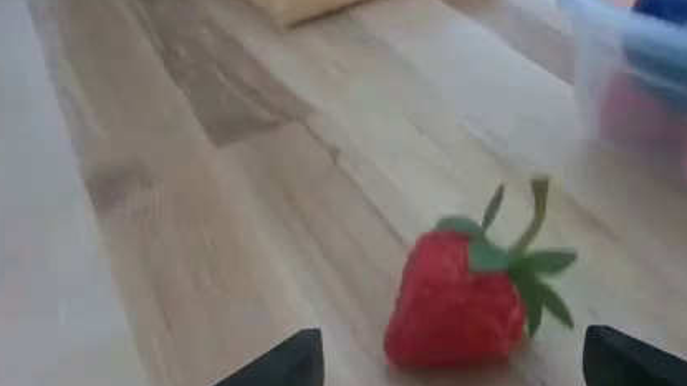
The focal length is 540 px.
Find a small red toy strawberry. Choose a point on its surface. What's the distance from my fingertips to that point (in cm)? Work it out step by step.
Where the fingertips would meet: pixel (455, 347), depth ≈ 10.9 cm
Small red toy strawberry: pixel (456, 299), depth ≈ 11.8 cm
Forward = object depth - fingertip depth = 11.8 - 10.9 = 0.9 cm
Right of the fingertips ≈ 0.1 cm
Down from the fingertips ≈ -0.9 cm
Total distance = √(forward² + right² + down²) = √(0.9² + 0.1² + (-0.9)²) = 1.3 cm
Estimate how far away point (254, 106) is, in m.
0.21
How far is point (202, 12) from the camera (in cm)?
26.1
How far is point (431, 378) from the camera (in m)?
0.13
